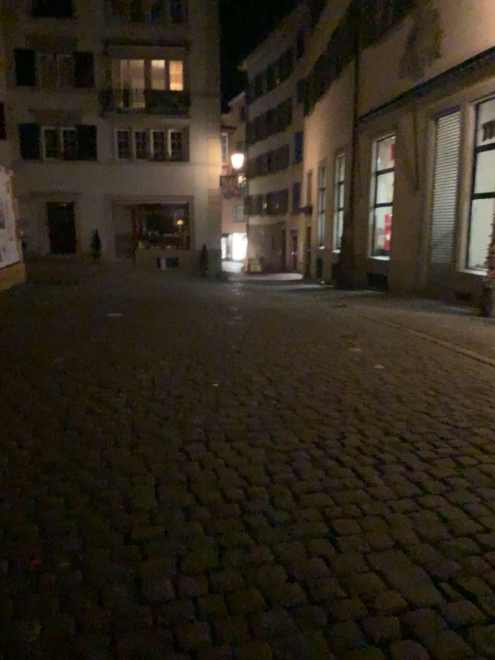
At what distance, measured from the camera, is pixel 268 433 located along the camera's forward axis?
3.67 meters

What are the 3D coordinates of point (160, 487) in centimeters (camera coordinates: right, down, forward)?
(-45, 86, 287)

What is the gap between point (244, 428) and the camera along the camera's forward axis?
376 centimetres

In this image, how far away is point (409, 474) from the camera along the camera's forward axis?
308 centimetres

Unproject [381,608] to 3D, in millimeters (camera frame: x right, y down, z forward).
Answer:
(484, 1024, 1978)

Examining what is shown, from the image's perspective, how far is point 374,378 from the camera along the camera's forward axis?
489 cm

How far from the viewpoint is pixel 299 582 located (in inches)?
82.8

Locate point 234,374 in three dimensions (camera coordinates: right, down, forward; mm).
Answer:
(-107, 463, 4996)

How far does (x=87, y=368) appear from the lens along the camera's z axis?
494 centimetres

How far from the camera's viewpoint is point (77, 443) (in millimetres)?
3410

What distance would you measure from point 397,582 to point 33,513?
165 centimetres

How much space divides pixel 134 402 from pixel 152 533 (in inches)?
72.3

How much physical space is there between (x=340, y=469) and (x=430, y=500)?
21.3 inches

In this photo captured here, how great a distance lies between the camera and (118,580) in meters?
2.09

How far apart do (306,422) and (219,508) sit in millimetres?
1338

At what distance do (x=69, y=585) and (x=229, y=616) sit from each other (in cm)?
61

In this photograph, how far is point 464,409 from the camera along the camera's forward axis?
4.21 meters

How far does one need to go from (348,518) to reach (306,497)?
26 cm
